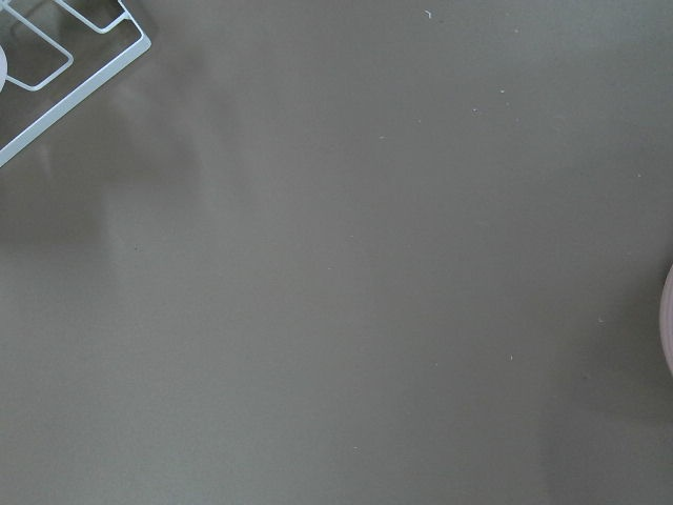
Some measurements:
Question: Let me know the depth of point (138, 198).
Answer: 15.3in.

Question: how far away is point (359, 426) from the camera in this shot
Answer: 14.4in.

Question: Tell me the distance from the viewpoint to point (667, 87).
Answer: 14.6in.

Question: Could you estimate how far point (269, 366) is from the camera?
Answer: 14.7in.

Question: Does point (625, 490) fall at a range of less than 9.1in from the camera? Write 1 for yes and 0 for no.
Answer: 0

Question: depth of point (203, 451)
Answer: 14.6in.

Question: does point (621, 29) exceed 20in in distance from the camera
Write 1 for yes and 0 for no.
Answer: 0

